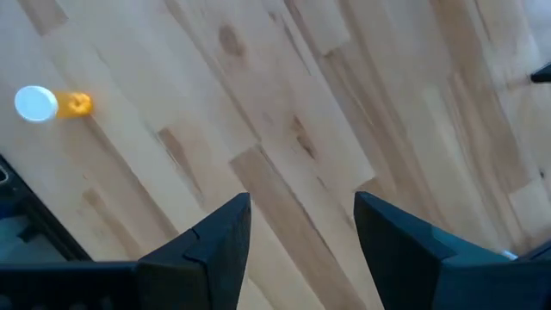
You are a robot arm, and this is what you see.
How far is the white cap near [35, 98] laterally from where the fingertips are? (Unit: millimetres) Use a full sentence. Compared with the fingertips, the white cap near [35, 98] sits off to the side by 197 millimetres to the left.
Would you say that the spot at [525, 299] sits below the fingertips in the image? Yes.
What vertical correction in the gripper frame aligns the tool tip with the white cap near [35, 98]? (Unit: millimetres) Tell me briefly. It's 22 millimetres up.
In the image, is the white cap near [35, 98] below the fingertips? No.
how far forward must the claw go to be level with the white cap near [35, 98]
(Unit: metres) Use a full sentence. Only counting the approach direction, the white cap near [35, 98] is forward of the fingertip plane by 0.115 metres.
